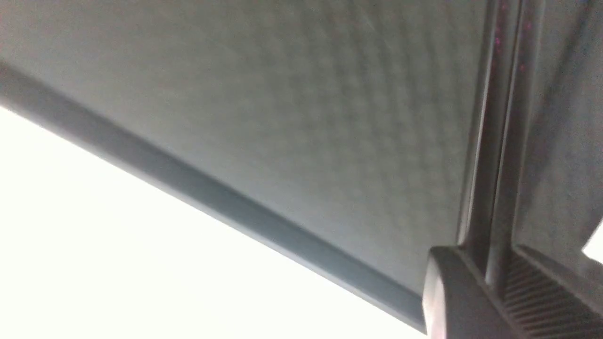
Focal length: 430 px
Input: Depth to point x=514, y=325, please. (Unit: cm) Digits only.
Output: 6.9
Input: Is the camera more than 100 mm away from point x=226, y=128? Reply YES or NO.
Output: YES.
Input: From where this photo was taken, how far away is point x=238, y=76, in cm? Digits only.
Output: 23.1
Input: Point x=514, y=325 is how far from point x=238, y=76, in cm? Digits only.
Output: 19.2
